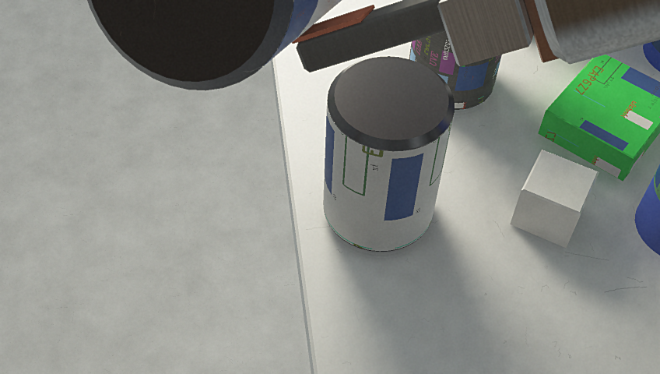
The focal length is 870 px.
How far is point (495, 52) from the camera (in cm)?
27.4
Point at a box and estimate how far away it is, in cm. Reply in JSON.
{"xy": [605, 115], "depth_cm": 61.3}
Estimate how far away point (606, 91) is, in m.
0.63
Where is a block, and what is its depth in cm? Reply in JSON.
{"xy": [553, 198], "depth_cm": 55.0}
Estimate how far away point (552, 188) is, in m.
0.56
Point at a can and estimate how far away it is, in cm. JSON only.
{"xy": [384, 151], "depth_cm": 48.5}
